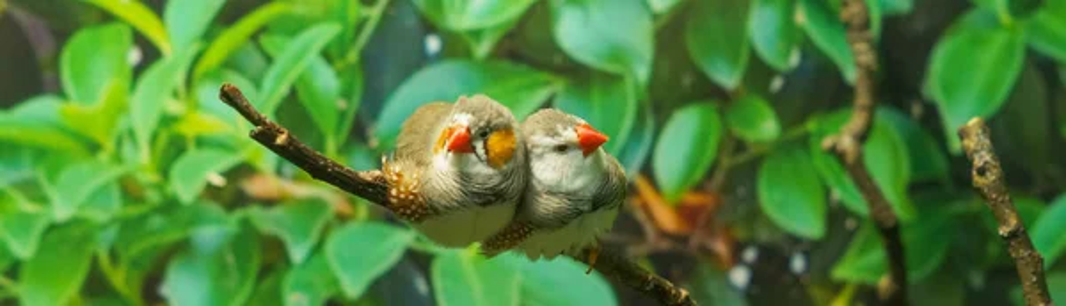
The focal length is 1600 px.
1. Would a 9 centimeters slot accommodate the bird at 564,191 widthwise? Answer yes or no.
Yes.
